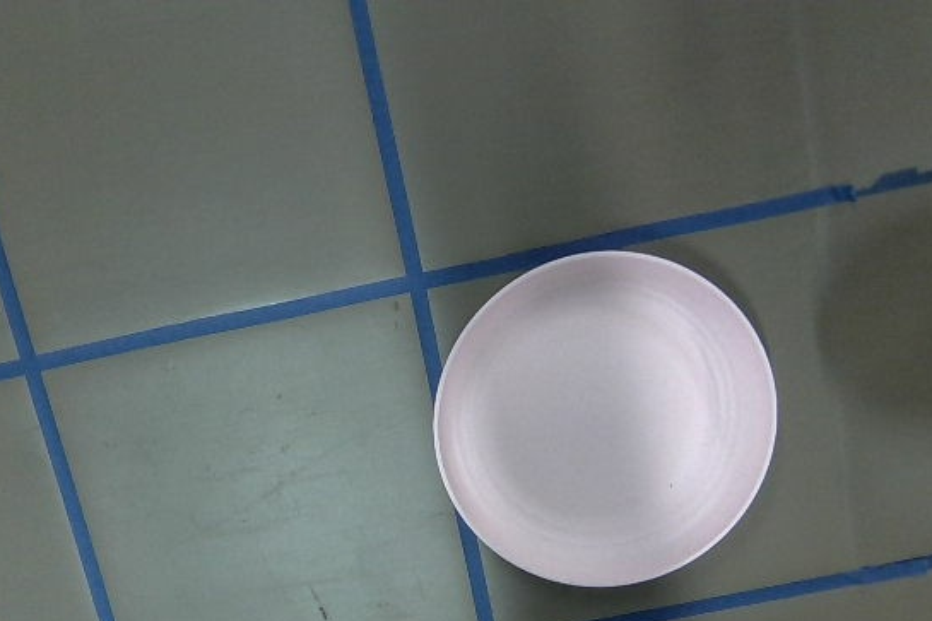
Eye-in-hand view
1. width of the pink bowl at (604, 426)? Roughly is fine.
about 8 inches
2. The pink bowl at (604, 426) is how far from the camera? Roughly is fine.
about 19 inches
